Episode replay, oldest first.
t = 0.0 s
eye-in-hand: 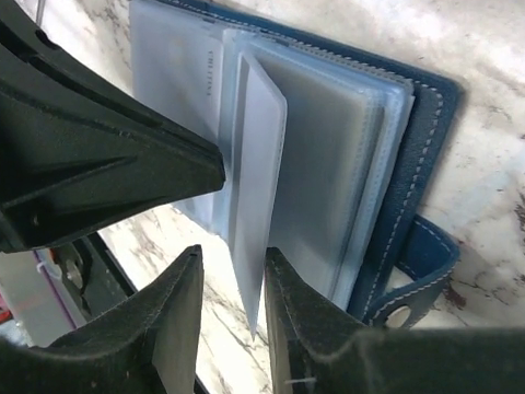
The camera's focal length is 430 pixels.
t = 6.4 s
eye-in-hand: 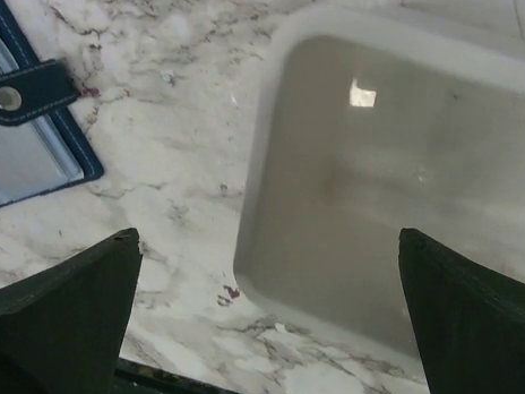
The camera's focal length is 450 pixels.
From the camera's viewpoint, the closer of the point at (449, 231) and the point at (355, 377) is the point at (449, 231).
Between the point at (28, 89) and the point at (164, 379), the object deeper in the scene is the point at (164, 379).
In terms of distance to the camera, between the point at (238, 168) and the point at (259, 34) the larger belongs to the point at (238, 168).
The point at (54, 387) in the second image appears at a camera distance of 9.9 cm.
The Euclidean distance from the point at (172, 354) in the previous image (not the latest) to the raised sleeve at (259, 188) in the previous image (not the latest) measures 7.2 cm.
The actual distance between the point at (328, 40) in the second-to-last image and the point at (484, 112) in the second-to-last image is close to 5.2 cm.
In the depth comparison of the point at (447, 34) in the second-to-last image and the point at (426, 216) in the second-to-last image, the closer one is the point at (447, 34) in the second-to-last image.
